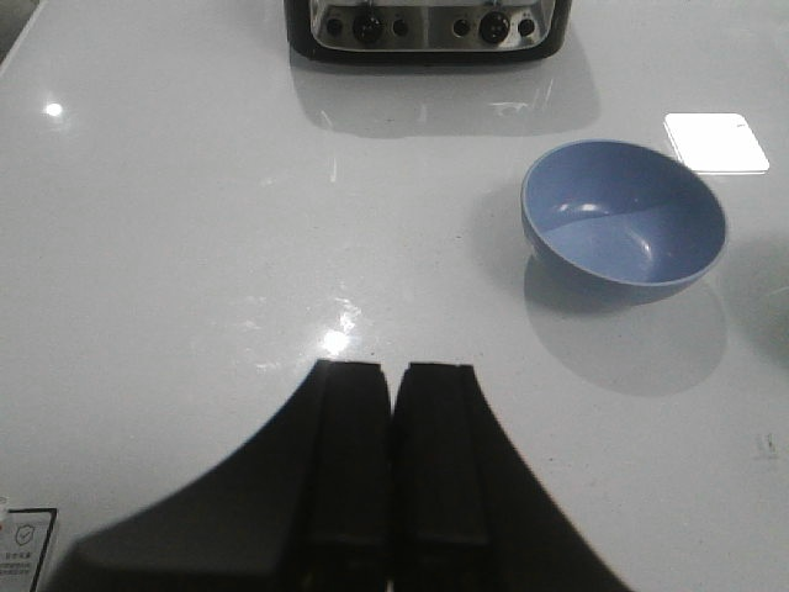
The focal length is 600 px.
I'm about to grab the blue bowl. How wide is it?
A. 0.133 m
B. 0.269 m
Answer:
A
